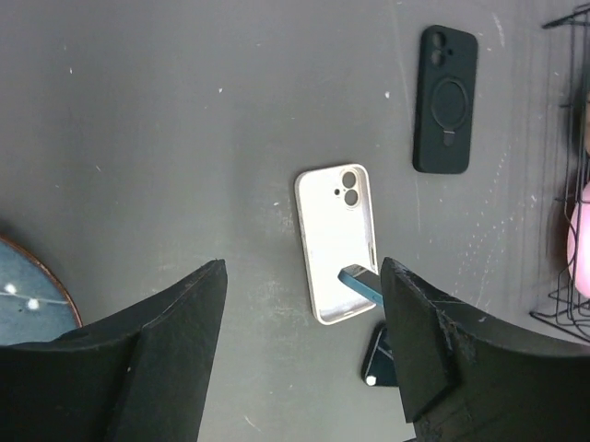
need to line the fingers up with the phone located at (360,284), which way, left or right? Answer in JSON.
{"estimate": "right"}
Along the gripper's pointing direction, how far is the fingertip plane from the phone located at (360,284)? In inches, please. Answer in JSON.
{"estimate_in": 2}
